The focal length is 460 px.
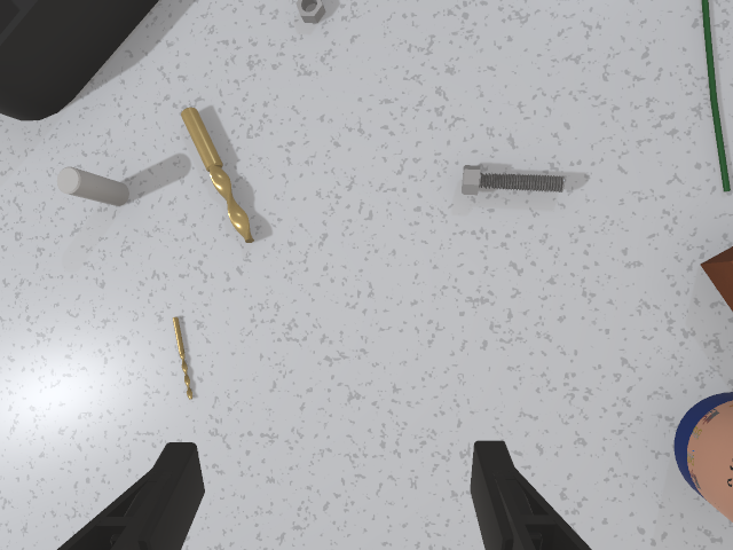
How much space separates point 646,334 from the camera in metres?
0.266

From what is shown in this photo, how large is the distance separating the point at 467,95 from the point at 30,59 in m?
0.282

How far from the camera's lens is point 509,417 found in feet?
0.915

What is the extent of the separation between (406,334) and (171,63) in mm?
252

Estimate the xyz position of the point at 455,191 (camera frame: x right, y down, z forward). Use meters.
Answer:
(0.056, -0.052, 0.289)

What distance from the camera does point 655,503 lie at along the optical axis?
26.3cm

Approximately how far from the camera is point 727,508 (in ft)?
0.705

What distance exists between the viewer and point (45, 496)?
1.103 ft

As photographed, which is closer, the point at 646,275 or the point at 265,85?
the point at 646,275

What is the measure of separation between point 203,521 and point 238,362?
11.2 cm

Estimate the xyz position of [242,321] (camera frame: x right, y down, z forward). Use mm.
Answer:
(-84, 32, 312)

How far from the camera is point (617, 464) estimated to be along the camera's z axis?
26.7cm

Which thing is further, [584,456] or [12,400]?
[12,400]

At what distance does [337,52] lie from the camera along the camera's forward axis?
1.001 ft

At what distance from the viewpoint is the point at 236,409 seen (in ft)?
1.021

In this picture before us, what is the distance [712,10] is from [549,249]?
16.4cm
